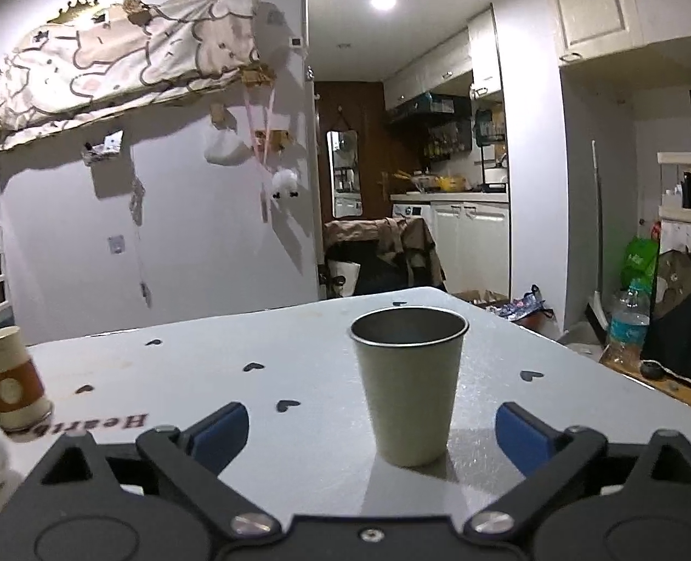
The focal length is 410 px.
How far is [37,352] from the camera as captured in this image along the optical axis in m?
0.580

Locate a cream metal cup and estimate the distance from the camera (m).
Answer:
(409, 385), 0.254 m

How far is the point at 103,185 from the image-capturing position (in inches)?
44.43

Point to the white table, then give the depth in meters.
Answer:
(278, 353), 0.521 meters

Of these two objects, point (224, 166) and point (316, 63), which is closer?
point (224, 166)

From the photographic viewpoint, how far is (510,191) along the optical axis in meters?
1.899

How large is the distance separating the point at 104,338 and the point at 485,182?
2.091m

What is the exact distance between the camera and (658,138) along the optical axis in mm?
1393

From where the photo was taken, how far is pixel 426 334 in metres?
0.308

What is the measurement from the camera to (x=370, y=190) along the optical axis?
11.642 feet

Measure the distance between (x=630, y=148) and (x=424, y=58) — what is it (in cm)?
163.4

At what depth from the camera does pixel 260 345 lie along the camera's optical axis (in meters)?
0.556

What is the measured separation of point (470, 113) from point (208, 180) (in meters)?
2.372

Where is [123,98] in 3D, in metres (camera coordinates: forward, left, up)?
(1.058, 0.706, 0.580)

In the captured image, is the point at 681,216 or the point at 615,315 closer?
the point at 681,216

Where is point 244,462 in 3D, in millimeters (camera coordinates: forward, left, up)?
(296, 83, -143)

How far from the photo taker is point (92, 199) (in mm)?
1125

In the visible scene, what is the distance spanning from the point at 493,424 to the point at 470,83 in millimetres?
2638

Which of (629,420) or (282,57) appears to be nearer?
(629,420)
